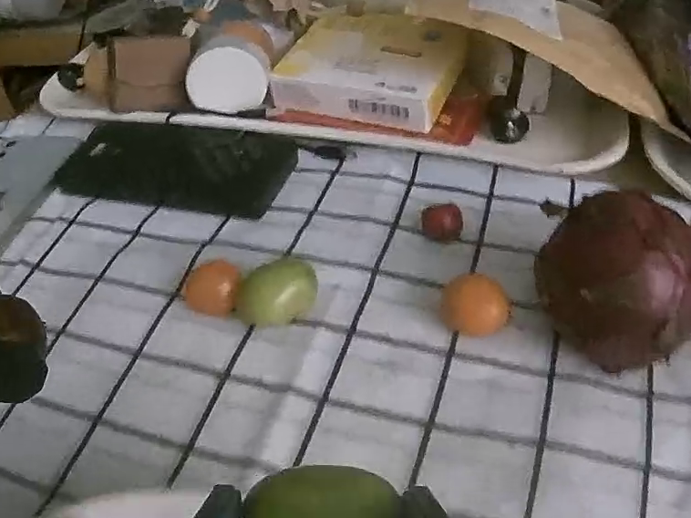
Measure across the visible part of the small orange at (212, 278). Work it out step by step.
True size ≈ 2.7 cm
Opposite edges: (203, 314), (218, 258)
Apparent size = √((218 - 203)² + (314 - 258)²) = 58 px
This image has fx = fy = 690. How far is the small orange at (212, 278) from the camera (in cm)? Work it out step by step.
Distance from the camera = focal length · true size / apparent size = 690 · 2.7 / 58 = 32.1 cm
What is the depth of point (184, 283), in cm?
34.4
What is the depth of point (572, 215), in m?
0.271
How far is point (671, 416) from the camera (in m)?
0.268
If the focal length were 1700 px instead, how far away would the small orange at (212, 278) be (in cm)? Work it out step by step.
Distance from the camera = focal length · true size / apparent size = 1700 · 2.7 / 58 = 79.1 cm
